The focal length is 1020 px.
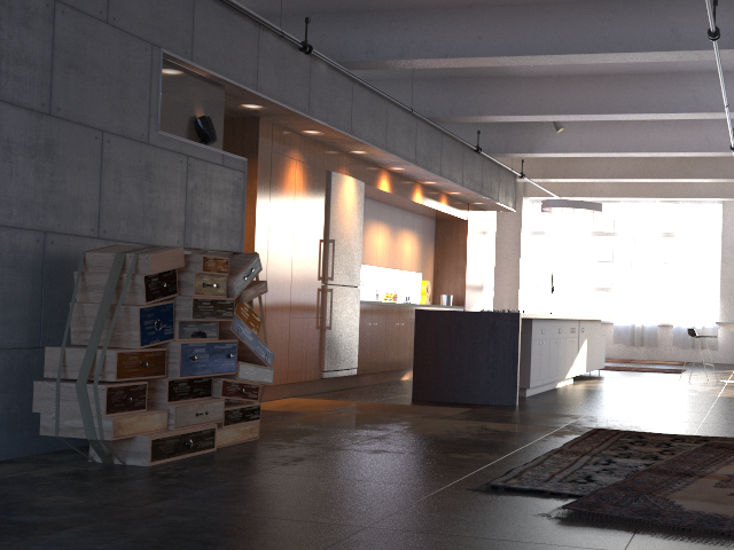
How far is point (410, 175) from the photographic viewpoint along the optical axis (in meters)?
13.4

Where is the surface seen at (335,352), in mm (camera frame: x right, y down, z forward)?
(-343, 863, 11407)

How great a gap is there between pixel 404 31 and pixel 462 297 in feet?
21.9

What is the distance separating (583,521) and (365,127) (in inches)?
277

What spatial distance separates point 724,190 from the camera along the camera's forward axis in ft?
65.6

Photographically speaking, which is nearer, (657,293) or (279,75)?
(279,75)

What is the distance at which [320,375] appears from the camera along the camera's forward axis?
36.8 ft

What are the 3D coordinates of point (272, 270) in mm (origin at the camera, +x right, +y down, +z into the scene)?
(-911, -36, 10107)

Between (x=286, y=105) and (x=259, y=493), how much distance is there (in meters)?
4.84

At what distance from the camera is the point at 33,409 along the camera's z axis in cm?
595

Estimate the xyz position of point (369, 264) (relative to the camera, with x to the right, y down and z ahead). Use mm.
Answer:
(46, -146, 13929)

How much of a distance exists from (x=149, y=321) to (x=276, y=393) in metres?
4.34

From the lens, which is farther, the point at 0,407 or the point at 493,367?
the point at 493,367

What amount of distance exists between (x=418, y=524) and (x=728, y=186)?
56.8 ft

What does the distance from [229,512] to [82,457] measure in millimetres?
1898

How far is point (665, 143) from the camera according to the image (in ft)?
49.0

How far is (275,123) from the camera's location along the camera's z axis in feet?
33.1

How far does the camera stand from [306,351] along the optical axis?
428 inches

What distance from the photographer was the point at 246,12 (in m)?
8.31

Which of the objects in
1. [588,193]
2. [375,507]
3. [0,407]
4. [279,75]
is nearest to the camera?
[375,507]

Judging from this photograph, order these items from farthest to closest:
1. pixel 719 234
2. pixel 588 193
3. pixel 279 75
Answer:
pixel 719 234
pixel 588 193
pixel 279 75

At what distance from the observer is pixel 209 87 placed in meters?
8.23

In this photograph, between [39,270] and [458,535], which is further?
[39,270]
